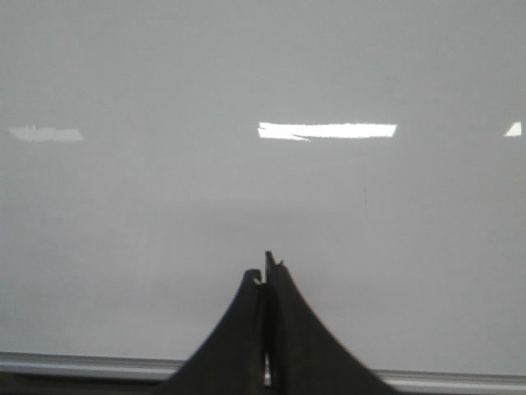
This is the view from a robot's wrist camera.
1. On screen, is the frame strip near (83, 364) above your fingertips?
no
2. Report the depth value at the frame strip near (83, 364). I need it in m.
0.375
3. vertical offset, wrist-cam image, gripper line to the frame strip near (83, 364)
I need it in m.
0.212 down
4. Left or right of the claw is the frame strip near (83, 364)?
left
